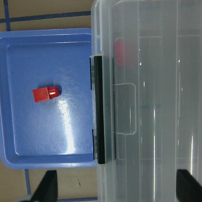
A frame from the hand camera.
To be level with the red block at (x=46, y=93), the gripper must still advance 11.9 in.
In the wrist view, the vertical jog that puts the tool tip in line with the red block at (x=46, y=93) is 1.8 in up.
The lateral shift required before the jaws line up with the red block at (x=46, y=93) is 5.7 in to the left.
